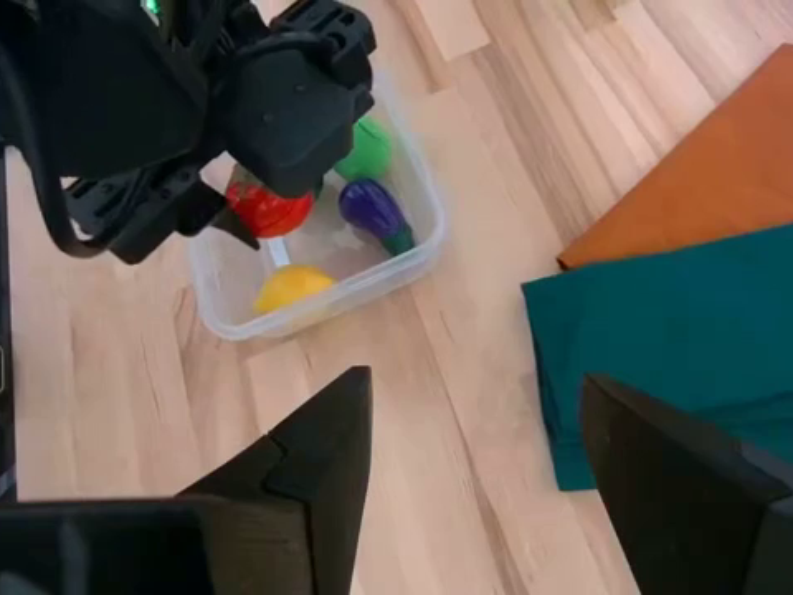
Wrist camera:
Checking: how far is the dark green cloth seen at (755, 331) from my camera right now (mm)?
315
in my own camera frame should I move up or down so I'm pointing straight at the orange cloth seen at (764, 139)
up
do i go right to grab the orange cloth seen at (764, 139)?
yes
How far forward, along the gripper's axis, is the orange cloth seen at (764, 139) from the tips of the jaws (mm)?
281
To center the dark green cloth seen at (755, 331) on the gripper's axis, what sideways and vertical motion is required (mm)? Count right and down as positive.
188, 71
